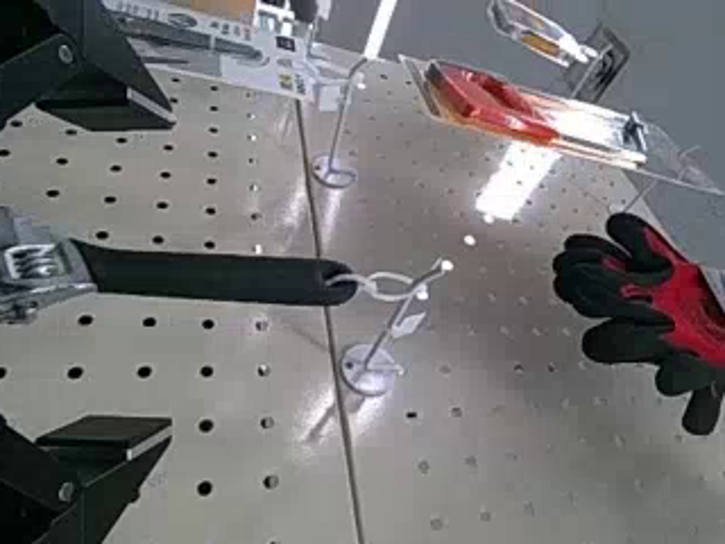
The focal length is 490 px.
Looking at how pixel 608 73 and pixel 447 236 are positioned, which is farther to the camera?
pixel 608 73

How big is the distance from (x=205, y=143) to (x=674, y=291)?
13.20 inches

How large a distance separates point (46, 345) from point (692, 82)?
175.1 centimetres

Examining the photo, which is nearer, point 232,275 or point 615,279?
point 232,275

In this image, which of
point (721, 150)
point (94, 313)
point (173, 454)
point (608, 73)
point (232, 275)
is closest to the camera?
point (232, 275)

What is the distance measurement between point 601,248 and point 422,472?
0.168m

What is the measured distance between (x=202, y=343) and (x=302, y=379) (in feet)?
0.184

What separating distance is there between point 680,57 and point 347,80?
1613mm

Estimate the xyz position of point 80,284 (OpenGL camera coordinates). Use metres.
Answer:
(-0.094, -0.004, -0.170)

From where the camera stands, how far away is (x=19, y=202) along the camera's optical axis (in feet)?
0.936

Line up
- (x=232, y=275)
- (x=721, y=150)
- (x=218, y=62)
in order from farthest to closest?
1. (x=721, y=150)
2. (x=218, y=62)
3. (x=232, y=275)

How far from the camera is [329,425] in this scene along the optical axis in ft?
0.851

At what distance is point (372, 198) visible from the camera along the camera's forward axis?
15.39 inches

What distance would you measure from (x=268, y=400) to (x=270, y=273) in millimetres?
93

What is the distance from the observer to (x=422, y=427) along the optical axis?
0.275 metres

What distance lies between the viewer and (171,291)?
183 mm

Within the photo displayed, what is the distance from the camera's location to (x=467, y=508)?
0.253 m

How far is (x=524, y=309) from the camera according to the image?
1.201 feet

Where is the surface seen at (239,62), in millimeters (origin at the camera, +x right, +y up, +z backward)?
(-71, 122, -290)

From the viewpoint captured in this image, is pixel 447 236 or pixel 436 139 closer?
pixel 447 236

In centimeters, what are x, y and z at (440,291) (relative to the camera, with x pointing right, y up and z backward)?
(5.6, -1.4, -34.9)

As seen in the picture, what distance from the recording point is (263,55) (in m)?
0.304

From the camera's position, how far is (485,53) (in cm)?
232.4
